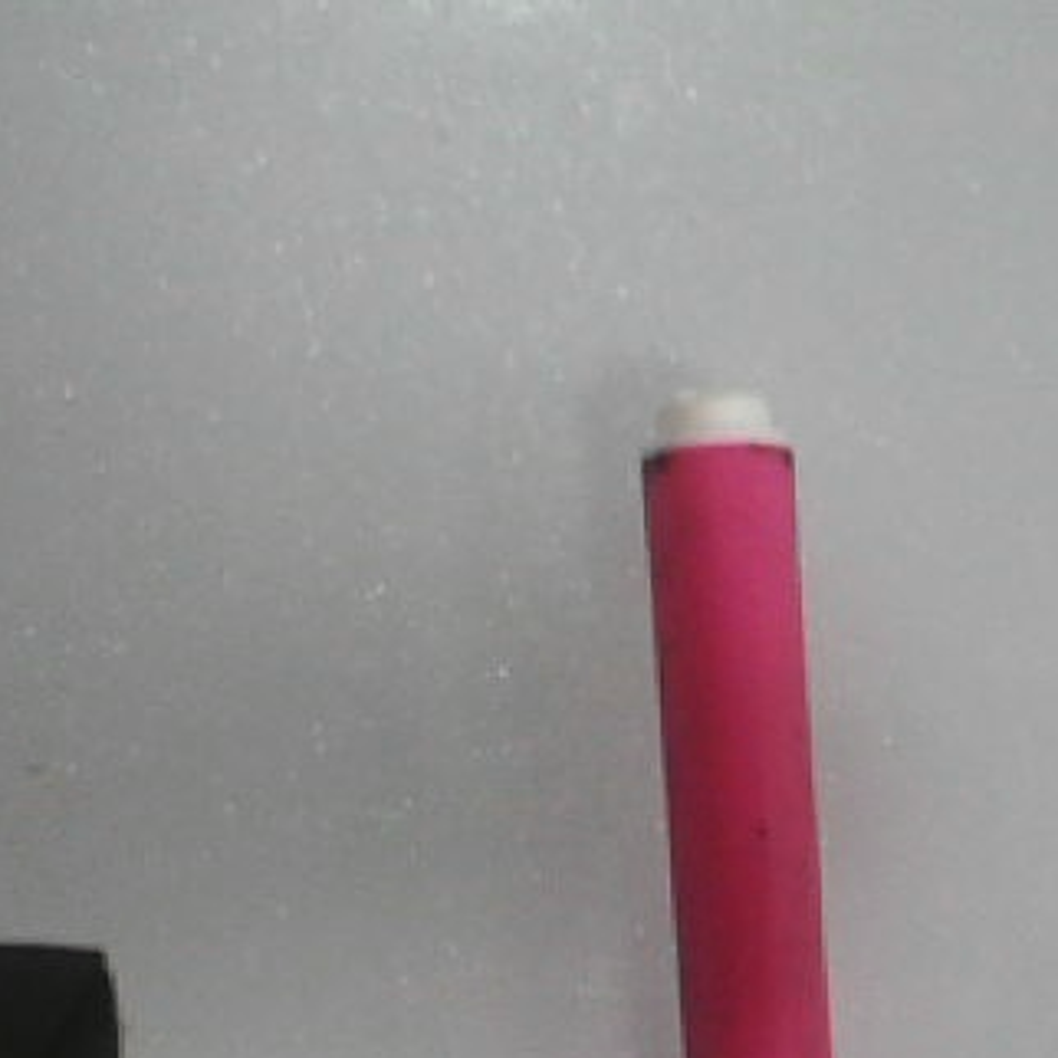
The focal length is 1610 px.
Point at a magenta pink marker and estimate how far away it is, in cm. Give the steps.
Pixel: (721, 484)
Edge pixels: (681, 991), (826, 982)
Span in the image = √((826 - 681)² + (991 - 982)²) = 145 px
Actual span ≈ 1.5 cm
Distance = focal length × actual span / span in the image = 1610 × 1.5 / 145 = 16.7 cm
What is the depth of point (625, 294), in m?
0.173
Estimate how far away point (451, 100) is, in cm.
17.4
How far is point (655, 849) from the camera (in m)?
0.174
